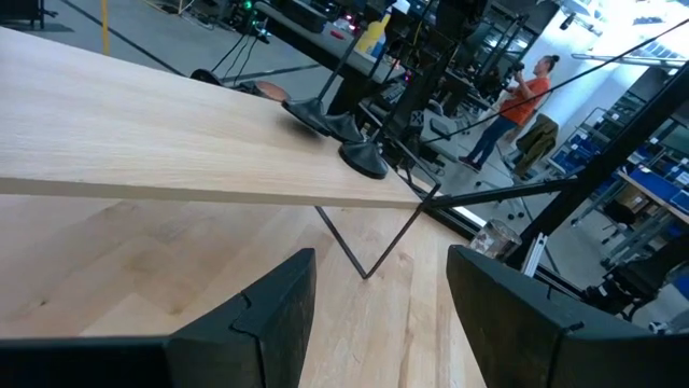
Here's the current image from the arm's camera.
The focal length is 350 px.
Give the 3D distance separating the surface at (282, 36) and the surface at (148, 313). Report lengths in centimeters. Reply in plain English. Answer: The surface at (282, 36) and the surface at (148, 313) sit about 97.3cm from each other.
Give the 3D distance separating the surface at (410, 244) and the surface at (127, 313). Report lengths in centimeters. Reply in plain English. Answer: The surface at (410, 244) and the surface at (127, 313) sit about 46.4cm from each other.
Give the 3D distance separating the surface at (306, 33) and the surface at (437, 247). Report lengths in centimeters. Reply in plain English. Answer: The surface at (306, 33) and the surface at (437, 247) sit about 76.8cm from each other.
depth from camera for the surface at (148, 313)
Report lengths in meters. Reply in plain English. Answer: Seen from the camera, the surface at (148, 313) lies at a depth of 0.311m.
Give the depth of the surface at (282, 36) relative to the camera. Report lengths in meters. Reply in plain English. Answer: The surface at (282, 36) sits 1.074m from the camera.
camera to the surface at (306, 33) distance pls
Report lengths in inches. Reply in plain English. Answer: The distance between the lens and the surface at (306, 33) is 41.8in.
